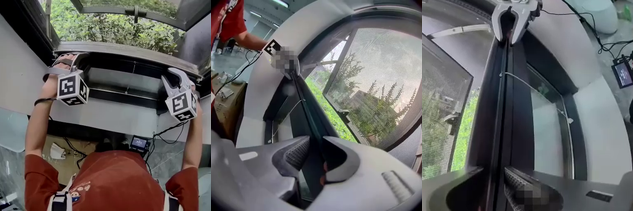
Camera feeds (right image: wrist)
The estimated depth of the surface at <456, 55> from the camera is 428 millimetres.
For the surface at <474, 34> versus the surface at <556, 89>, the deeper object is the surface at <556, 89>.
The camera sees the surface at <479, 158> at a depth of 88 millimetres.
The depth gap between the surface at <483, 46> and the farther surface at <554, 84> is 278 millimetres.
